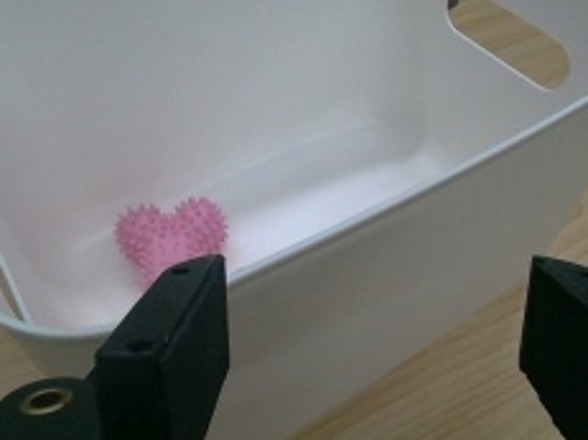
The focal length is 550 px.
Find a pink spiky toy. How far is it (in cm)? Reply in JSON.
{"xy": [171, 235], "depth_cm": 27.7}
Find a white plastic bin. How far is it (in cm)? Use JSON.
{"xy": [395, 275], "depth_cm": 17.8}
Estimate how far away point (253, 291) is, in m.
0.129
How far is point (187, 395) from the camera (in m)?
0.078
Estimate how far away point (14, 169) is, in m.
0.254
